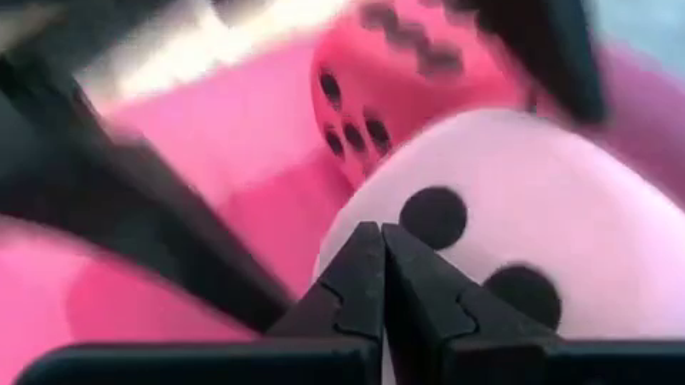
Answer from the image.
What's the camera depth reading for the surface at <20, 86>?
About 8.3 centimeters
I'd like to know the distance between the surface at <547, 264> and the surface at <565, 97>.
About 3.5 centimeters
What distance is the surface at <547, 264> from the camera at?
About 9.4 centimeters
